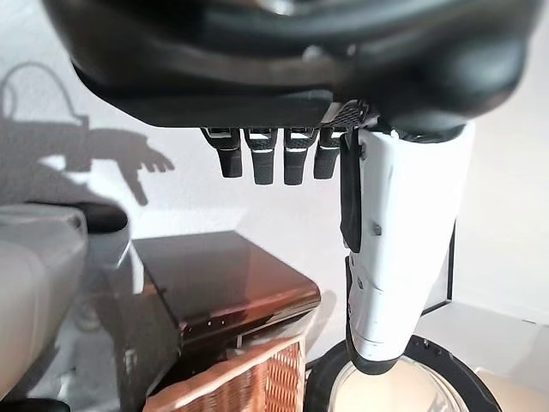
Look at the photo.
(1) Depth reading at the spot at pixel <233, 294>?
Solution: 17 in
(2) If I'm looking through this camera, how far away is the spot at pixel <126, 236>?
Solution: 24 in
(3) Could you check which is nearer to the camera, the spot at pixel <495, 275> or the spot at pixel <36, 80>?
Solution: The spot at pixel <36, 80>
